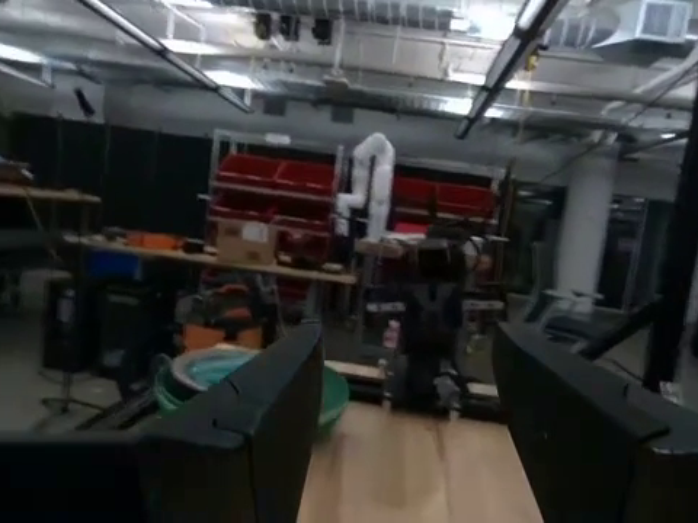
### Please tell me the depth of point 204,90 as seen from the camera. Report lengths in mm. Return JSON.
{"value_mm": 4847}

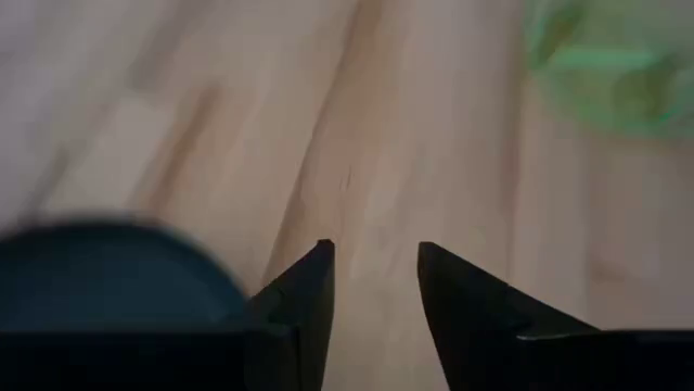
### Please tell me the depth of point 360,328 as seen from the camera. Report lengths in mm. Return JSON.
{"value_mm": 186}

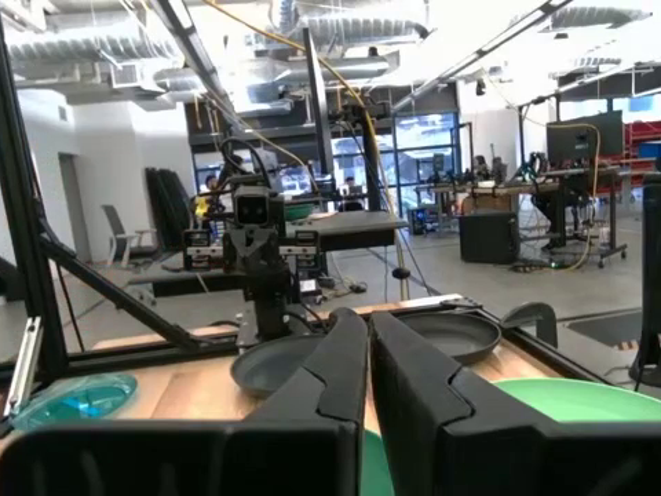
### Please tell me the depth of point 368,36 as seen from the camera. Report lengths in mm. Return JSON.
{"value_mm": 4231}

